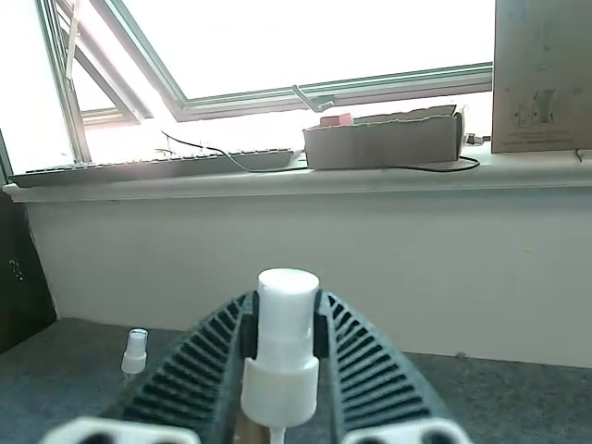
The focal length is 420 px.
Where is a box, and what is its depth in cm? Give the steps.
Location: (420, 136)
Endpoints: (305, 150), (462, 131)
Size in the image = √((462 - 305)² + (150 - 131)²) = 158 px
Real size ≈ 18.1 cm
Depth = focal length × real size / size in the image = 420 × 18.1 / 158 = 48.1 cm
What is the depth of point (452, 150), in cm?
43.9
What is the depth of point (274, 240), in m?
0.601
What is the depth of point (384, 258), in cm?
55.4
